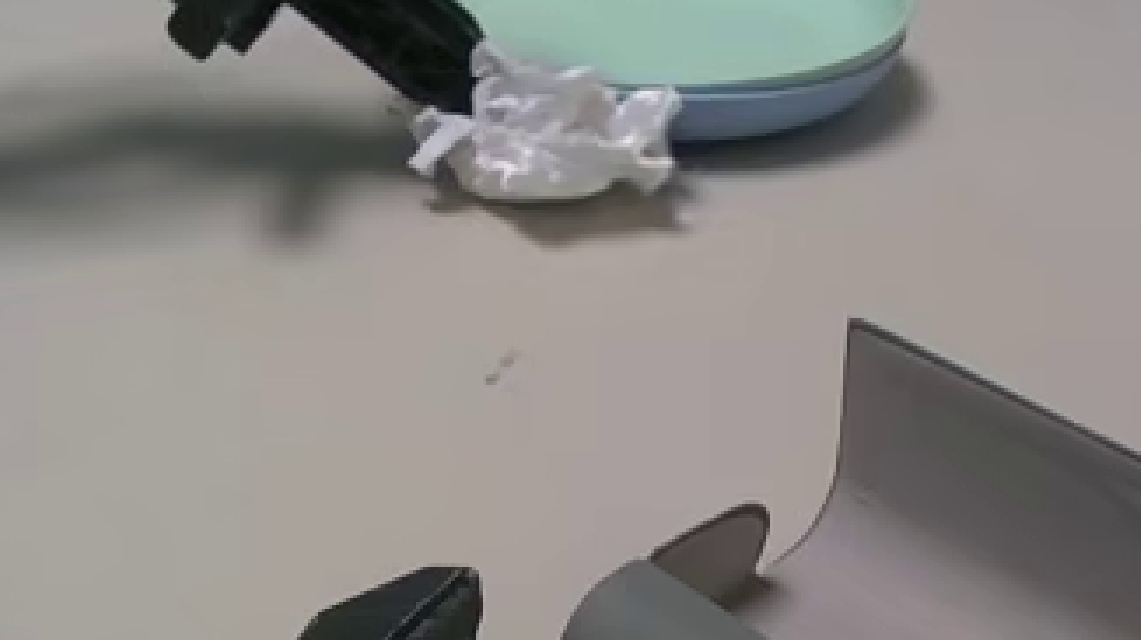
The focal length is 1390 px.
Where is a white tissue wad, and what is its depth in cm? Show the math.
Location: (551, 138)
Opposite edges: (529, 202), (562, 70)
Size in pixels = sqrt((562 - 529)^2 + (202 - 70)^2) = 136 px
Real size: about 4.2 cm
Distance from the camera = focal length * real size / size in pixels = 1390 * 4.2 / 136 = 42.9 cm
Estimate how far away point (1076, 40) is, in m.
0.61
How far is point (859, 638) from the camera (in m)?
0.28
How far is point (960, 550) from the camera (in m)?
0.29
